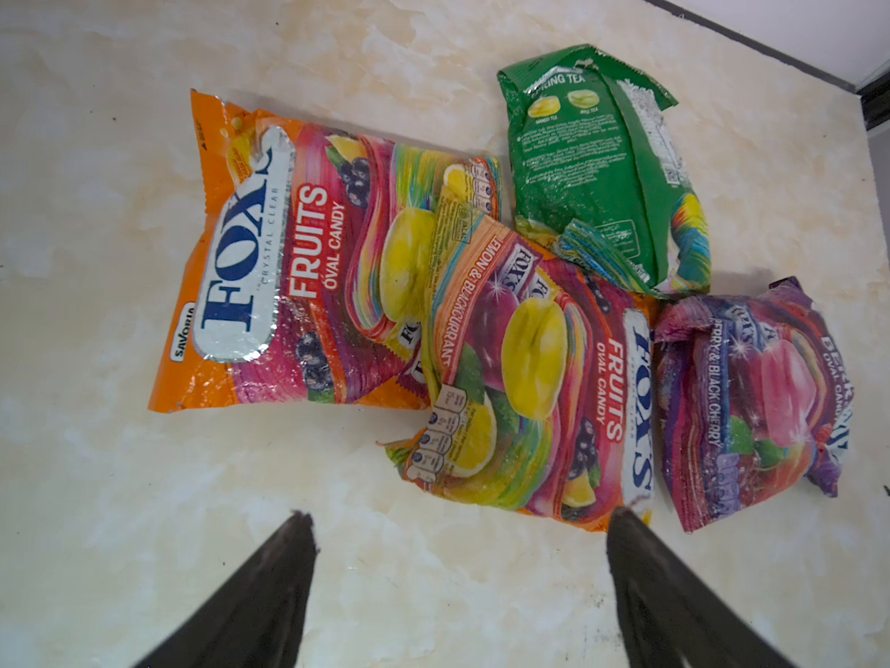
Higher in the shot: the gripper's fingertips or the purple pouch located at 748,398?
The purple pouch located at 748,398.
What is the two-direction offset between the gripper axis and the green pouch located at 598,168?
Right by 75 millimeters and up by 66 millimeters.
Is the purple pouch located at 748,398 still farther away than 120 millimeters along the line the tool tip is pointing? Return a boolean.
False
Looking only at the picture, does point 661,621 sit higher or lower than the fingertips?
Lower.
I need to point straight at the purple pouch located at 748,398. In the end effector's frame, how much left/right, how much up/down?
Right by 147 millimeters and down by 31 millimeters.
